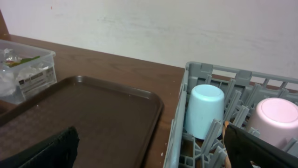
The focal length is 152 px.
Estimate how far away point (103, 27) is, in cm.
64.0
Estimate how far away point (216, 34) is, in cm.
51.3
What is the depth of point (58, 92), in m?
0.407
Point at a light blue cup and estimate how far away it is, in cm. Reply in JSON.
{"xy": [204, 109], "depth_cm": 25.9}
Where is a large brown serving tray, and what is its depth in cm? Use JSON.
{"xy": [93, 116], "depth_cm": 33.9}
